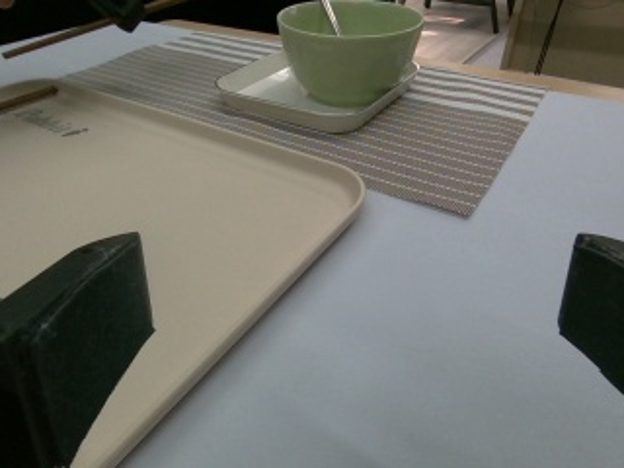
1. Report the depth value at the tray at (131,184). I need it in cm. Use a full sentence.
The estimated depth of the tray at (131,184) from the camera is 28.4 cm.
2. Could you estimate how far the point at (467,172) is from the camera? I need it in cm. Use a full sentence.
The point at (467,172) appears at a camera distance of 28.1 cm.
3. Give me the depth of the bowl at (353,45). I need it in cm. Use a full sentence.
The camera sees the bowl at (353,45) at a depth of 30.9 cm.
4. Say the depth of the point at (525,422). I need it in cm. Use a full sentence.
The camera is separated from the point at (525,422) by 14.8 cm.
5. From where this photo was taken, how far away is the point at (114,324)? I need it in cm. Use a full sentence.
The point at (114,324) sits 8.0 cm from the camera.
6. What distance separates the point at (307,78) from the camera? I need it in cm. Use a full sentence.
The point at (307,78) has a depth from the camera of 35.1 cm.
